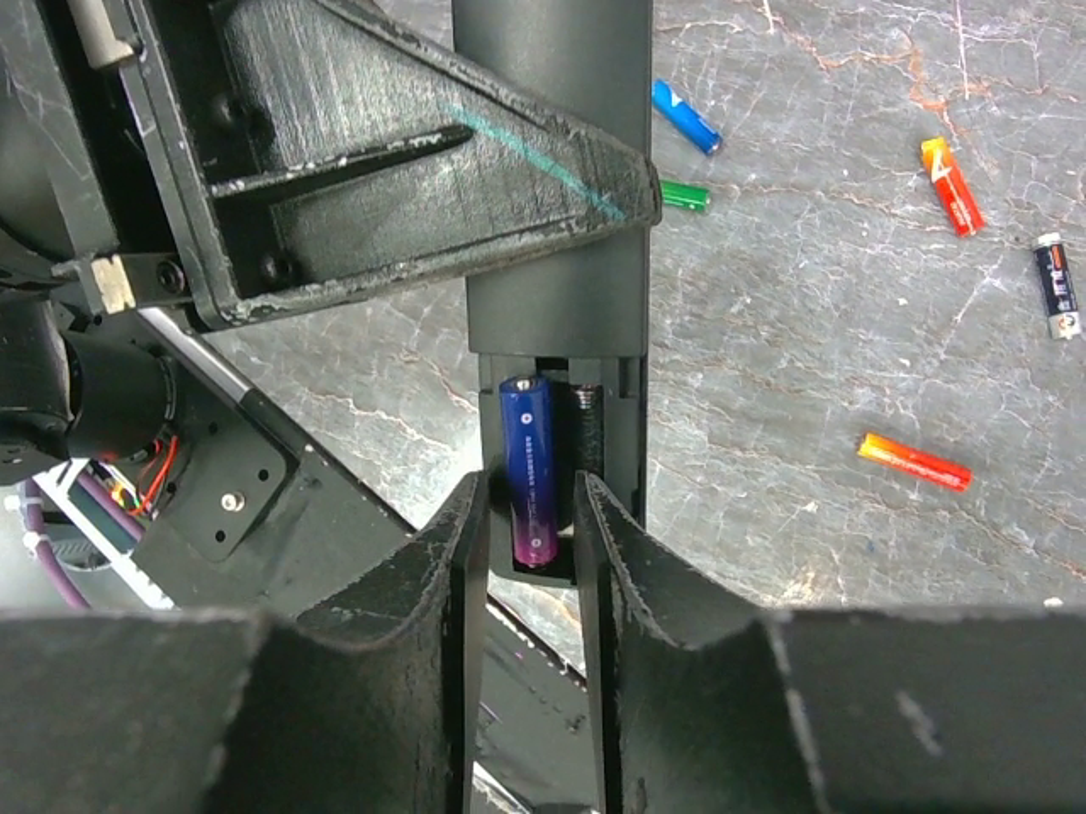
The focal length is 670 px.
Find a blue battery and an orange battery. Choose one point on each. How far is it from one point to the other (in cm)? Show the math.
Blue battery: at (526, 394), depth ≈ 13.6 cm
Orange battery: at (944, 170), depth ≈ 27.5 cm
Difference in the image plane ≈ 19.7 cm
Depth difference = 27.5 − 13.6 = 13.9 cm
Distance = √(difference in the image plane² + depth difference²) = √(19.7² + 13.9²) = 24.1 cm
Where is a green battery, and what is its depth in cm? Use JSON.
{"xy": [684, 195], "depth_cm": 29.9}
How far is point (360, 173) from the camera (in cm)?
12.7
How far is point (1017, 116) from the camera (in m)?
0.278
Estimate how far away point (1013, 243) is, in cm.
27.5
